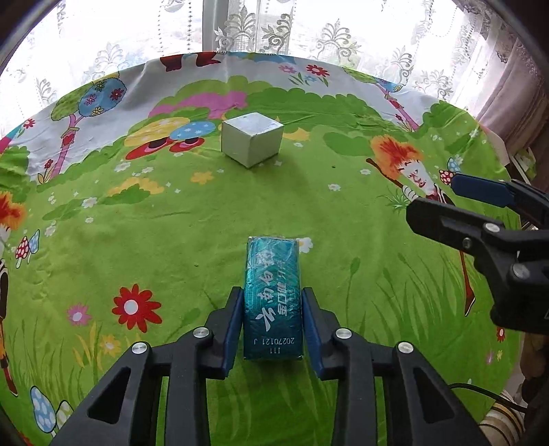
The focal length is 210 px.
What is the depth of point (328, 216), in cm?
17.2
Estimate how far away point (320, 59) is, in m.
0.313
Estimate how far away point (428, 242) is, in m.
0.173
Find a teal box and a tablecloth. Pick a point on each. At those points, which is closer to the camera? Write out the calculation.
Teal box: pixel (273, 302), depth: about 10.6 cm
Tablecloth: pixel (137, 222), depth: about 14.9 cm
Compare the depths: 10.6 < 14.9
Closer to the camera: teal box
